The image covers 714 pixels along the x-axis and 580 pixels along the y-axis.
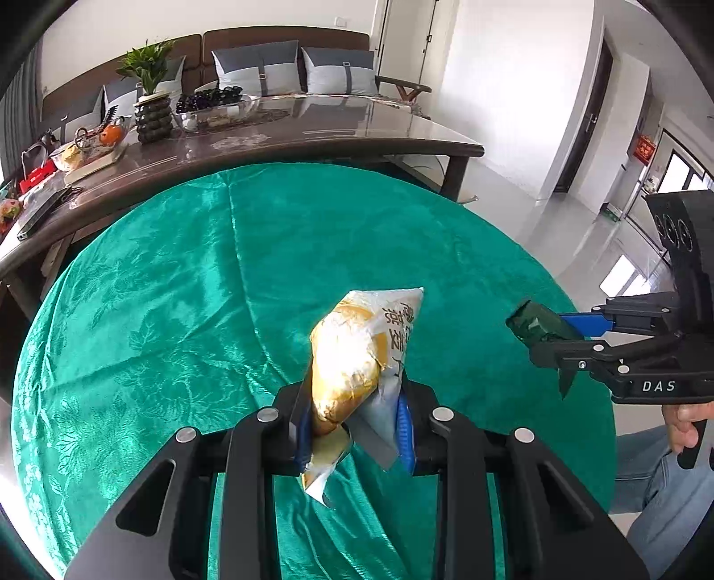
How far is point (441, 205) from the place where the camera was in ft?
1.250

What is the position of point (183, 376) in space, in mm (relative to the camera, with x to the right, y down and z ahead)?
(-123, 55, 161)

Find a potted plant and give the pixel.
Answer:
(151,107)

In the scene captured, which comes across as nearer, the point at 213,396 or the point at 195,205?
the point at 213,396

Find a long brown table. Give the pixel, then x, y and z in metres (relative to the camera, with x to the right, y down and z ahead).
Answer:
(312, 134), at (-0.090, -0.332, 0.475)

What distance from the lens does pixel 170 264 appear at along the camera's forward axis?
0.233 m

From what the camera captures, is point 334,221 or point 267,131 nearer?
point 334,221

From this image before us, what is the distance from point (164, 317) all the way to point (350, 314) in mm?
184

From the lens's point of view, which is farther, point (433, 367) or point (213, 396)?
point (433, 367)

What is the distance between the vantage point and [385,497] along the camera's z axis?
0.422ft

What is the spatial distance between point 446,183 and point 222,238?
2.317ft

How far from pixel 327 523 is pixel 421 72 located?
3.359 m

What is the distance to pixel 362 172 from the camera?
1.387 ft

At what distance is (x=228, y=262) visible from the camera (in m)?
0.243

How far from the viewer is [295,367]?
0.181 metres

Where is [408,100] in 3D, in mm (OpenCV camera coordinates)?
(370, -1439, 1574)

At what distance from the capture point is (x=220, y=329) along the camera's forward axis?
0.193 meters

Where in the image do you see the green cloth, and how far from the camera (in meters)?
(178, 290), 0.212 meters

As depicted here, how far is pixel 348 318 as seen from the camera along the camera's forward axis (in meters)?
0.101

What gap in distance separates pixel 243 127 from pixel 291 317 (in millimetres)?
548
